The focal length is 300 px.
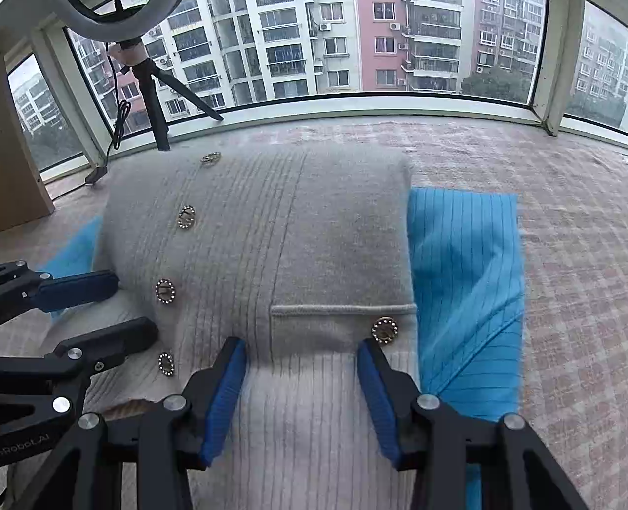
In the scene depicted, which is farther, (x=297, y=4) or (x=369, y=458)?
(x=297, y=4)

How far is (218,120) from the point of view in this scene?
1.516 feet

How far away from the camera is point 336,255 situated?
0.121 metres

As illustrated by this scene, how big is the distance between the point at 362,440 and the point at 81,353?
0.112m

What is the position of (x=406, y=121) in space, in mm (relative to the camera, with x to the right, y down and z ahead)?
(147, -213, 437)

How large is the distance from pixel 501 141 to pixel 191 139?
20.33 inches

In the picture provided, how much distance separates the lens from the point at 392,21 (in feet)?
1.168

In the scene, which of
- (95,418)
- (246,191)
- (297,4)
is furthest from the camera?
(297,4)

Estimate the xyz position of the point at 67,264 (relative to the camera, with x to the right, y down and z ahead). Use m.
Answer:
(-0.191, 0.005, 0.180)

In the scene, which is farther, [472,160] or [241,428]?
[472,160]

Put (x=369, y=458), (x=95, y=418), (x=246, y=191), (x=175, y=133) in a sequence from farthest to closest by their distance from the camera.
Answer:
(x=175, y=133), (x=246, y=191), (x=369, y=458), (x=95, y=418)

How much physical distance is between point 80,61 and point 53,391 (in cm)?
58.5

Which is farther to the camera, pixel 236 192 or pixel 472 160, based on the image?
pixel 472 160

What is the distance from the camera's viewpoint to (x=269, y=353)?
11.2 cm

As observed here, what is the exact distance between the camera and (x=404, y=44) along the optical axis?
15.19 inches

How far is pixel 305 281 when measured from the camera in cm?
11.8

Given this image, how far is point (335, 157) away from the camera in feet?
0.464

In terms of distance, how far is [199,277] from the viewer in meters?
0.123

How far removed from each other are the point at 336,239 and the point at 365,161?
0.144ft

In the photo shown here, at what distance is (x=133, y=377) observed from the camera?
11.7 cm

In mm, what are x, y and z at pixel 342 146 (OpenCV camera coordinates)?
(15, -55, 147)

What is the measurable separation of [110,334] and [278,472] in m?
0.092

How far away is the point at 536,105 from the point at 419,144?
0.313m
